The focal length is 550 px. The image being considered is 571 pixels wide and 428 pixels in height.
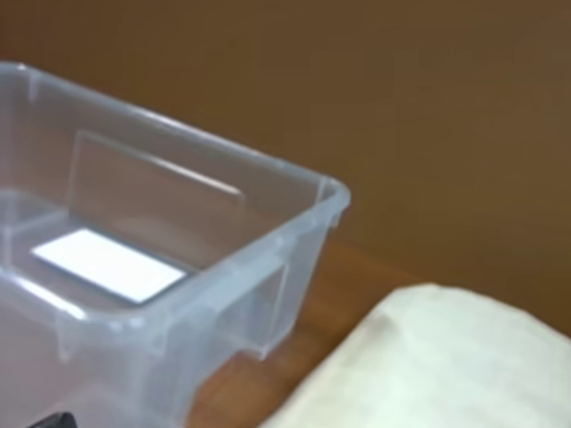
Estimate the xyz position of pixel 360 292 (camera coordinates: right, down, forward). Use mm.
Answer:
(80, 84, 569)

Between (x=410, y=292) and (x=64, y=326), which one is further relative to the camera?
(x=410, y=292)

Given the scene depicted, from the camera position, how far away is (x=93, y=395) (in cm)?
26.7

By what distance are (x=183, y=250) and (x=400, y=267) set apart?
0.26 meters

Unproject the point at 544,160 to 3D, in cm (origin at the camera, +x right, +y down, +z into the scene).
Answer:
(26.5, -5.6, 53.0)

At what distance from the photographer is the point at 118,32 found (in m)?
0.73

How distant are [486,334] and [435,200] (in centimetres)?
18.9

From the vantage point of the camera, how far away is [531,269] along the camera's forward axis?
56.8 cm

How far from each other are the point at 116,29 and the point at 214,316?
0.54m

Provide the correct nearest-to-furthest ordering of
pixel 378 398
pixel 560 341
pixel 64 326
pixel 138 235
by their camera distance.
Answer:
1. pixel 64 326
2. pixel 378 398
3. pixel 560 341
4. pixel 138 235

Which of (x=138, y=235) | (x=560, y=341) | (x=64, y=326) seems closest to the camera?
(x=64, y=326)

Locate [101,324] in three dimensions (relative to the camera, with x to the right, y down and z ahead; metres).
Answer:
(-0.075, 0.047, 0.236)

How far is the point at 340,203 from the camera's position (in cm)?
42.9

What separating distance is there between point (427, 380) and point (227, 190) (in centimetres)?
24.1

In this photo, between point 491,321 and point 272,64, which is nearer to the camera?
point 491,321

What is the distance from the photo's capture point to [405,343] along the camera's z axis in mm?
420

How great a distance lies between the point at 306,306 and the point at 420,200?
0.19 m

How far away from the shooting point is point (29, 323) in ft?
0.87

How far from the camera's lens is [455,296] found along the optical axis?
1.657ft

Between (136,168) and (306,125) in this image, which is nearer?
(136,168)

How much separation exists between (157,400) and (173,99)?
19.63 inches

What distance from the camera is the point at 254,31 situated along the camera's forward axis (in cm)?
64.0

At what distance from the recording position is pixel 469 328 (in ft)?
1.50
